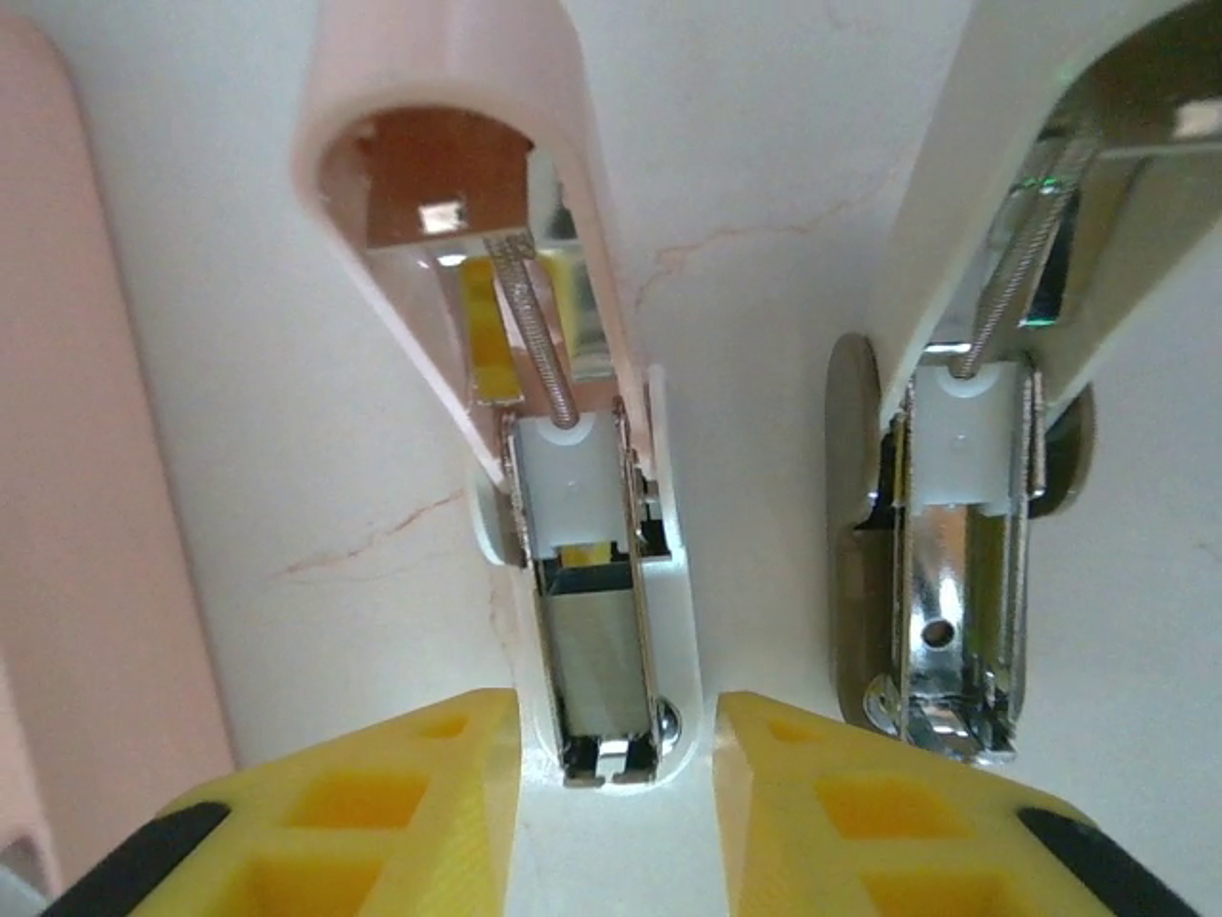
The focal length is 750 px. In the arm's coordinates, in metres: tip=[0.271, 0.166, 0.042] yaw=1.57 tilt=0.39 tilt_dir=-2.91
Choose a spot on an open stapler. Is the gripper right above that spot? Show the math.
Open stapler: at (592, 631)
Where the gripper would land: (625, 688)
Offset right in the picture ≈ -0.005 m
Offset up in the picture ≈ 0.009 m
Picture right, in the arm's axes = (cos(yaw), sin(yaw)) = (cos(1.57), sin(1.57)) = (0.001, 1.000)
Picture up, in the arm's axes = (-sin(yaw), cos(yaw)) = (-1.000, 0.001)
Move = offset right · picture right + offset up · picture up = -0.005 · (0.001, 1.000) + 0.009 · (-1.000, 0.001) = (-0.009, -0.005) m
New position = tip + move = (0.271, 0.166) + (-0.009, -0.005) = (0.262, 0.161) m
Length of the move = √((-0.009)² + (-0.005)²) = 0.010 m
Lined up (within 0.02 m)? 0.010 < 0.02, so yes
